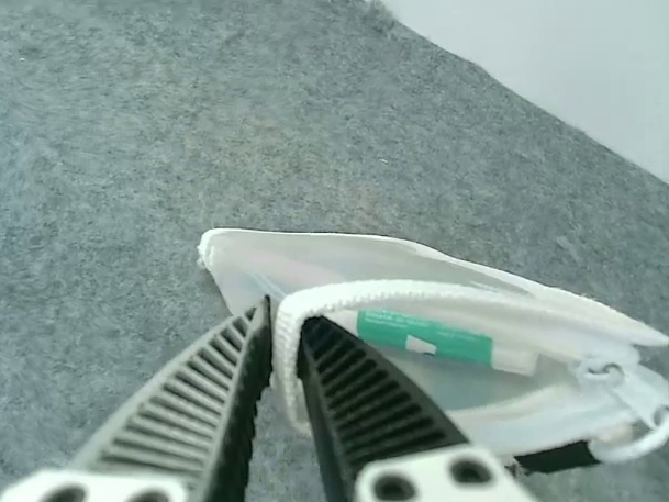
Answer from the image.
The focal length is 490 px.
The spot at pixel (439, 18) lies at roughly 45.8 cm from the camera.
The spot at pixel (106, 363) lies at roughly 26.7 cm from the camera.
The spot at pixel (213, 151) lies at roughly 35.0 cm from the camera.
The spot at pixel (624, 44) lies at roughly 38.8 cm from the camera.
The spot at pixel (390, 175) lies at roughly 38.5 cm from the camera.
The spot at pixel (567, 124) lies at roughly 45.6 cm from the camera.
